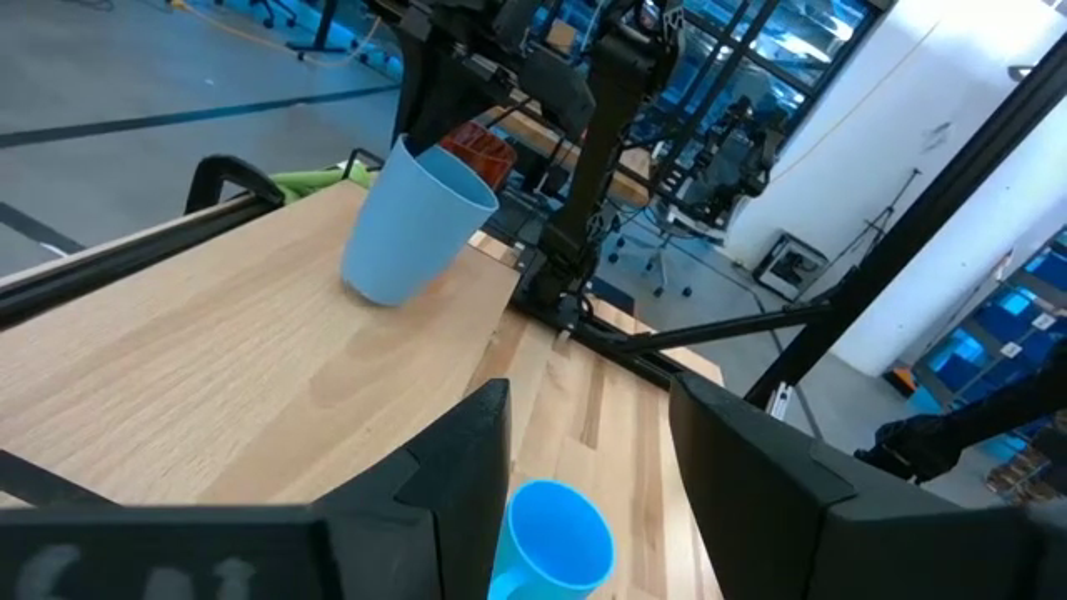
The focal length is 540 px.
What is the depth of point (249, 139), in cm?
290.9
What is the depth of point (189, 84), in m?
3.078
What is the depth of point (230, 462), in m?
0.242
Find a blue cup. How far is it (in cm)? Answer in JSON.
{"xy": [430, 202], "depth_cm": 34.0}
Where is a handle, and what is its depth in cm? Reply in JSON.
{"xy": [509, 577], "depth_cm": 35.1}
